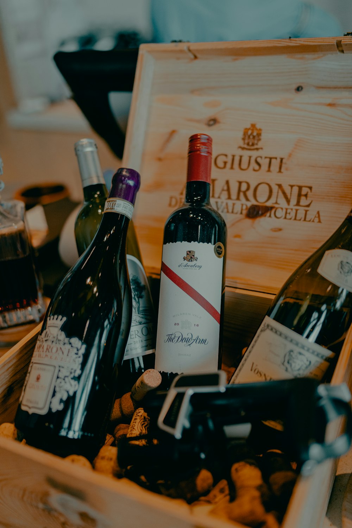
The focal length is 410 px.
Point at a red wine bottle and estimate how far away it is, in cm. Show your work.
Location: (82, 339)
Opposite edges: (52, 451), (129, 170)
Size in the image = √((129 − 52)² + (451 − 170)²) = 291 px
Real size ≈ 29.7 cm
Depth = focal length × real size / size in the image = 410 × 29.7 / 291 = 41.8 cm
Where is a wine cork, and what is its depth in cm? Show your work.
Location: (190, 486)
Opposite edges: (163, 494), (213, 479)
Size in the image = √((213 − 163)² + (494 − 479)²) = 52 px
Real size ≈ 4.7 cm
Depth = focal length × real size / size in the image = 410 × 4.7 / 52 = 37.1 cm
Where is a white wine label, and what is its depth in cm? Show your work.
Location: (189, 308)
Opposite edges: (186, 371), (192, 243)
Size in the image = √((192 − 186)² + (371 − 243)²) = 128 px
Real size ≈ 14.0 cm
Depth = focal length × real size / size in the image = 410 × 14.0 / 128 = 44.8 cm
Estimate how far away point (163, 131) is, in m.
0.652
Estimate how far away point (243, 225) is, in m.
0.599
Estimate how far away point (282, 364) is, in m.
0.404
